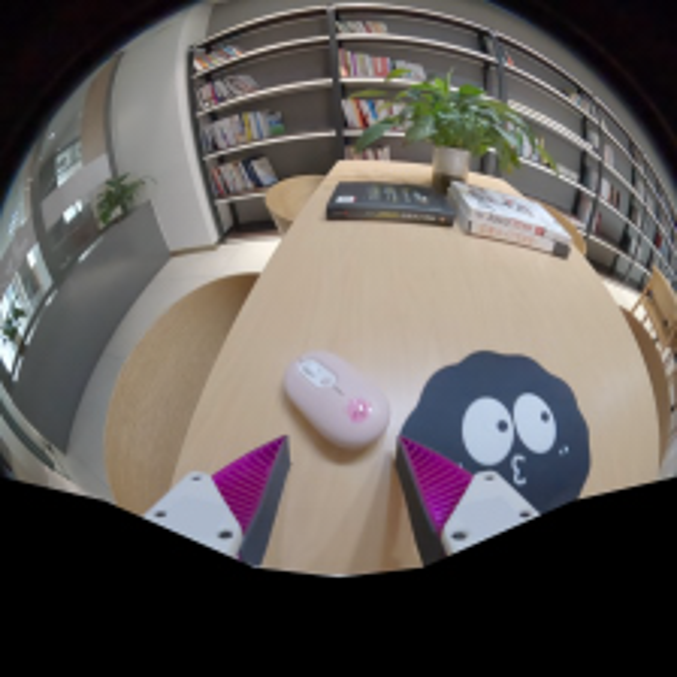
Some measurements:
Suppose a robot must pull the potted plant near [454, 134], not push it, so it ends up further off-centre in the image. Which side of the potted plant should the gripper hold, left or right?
Right.

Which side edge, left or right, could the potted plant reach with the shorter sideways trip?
Right.

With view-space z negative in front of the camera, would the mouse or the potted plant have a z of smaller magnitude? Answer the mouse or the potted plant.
The mouse.

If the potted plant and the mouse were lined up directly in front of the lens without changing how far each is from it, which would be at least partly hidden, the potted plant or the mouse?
The potted plant.

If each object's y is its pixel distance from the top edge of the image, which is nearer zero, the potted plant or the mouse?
The potted plant.

